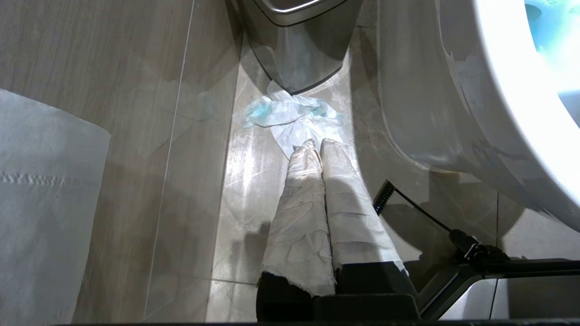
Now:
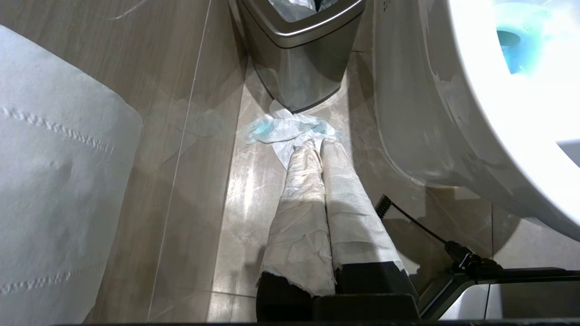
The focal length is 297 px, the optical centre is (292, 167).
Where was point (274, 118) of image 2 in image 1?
[272, 100]
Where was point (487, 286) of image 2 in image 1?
[495, 281]
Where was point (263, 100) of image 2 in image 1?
[260, 81]
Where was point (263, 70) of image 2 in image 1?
[259, 48]
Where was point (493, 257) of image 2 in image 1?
[497, 243]
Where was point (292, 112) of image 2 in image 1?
[291, 94]
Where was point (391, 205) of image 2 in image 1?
[394, 191]
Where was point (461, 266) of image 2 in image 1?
[466, 256]
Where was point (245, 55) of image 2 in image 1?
[240, 32]
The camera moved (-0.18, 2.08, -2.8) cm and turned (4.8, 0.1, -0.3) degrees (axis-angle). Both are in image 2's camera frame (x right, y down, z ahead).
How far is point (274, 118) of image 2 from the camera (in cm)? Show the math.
Match in image 1: (272, 100)
Lens distortion: small
Corrected for the turn = (272, 100) rotated by (-4.8, -0.1, 0.3) degrees = (272, 126)
Parallax in y = 126 − 118 = 8 px, too small to triangulate
Depth ≈ 71.2 cm
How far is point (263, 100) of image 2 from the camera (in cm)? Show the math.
Match in image 1: (260, 81)
Lens distortion: small
Corrected for the turn = (260, 81) rotated by (-4.8, -0.1, 0.3) degrees = (261, 107)
Parallax in y = 107 − 100 = 7 px, too small to triangulate
Depth ≈ 74.0 cm
